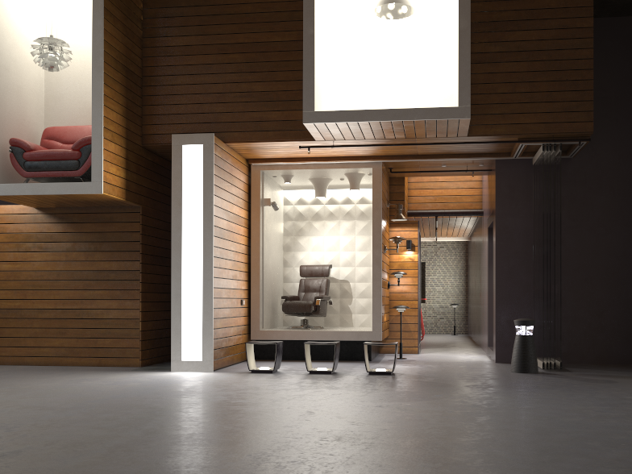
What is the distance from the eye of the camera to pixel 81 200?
9.49 meters

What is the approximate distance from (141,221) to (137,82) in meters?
1.88

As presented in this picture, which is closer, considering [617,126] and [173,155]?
[173,155]

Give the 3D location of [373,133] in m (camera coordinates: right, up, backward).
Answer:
(0.75, 1.33, -9.35)

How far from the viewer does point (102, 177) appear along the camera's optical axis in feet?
29.2

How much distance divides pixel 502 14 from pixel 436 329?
11.8 m

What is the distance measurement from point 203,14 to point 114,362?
4.93 metres

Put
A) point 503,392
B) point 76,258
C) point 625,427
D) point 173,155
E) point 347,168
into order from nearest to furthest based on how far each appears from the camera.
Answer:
point 625,427 < point 503,392 < point 173,155 < point 76,258 < point 347,168

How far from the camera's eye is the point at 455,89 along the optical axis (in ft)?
32.6

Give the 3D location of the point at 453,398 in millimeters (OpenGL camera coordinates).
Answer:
(1292, -1517, -6572)

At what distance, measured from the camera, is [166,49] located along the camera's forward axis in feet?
33.3

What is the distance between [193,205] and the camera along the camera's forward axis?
30.8 ft

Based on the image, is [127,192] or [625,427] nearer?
[625,427]

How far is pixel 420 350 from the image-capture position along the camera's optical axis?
13143 millimetres

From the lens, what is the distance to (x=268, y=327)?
11405 mm

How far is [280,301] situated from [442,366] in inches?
138

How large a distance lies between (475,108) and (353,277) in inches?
161

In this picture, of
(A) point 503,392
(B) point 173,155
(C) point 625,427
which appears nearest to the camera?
(C) point 625,427

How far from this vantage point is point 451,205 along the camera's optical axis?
13.7 meters

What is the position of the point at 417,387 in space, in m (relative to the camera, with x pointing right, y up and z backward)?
(1.07, -1.60, -7.45)

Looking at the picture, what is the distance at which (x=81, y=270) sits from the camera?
10.1m

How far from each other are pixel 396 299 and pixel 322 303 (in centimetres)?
148

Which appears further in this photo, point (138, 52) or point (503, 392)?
point (138, 52)
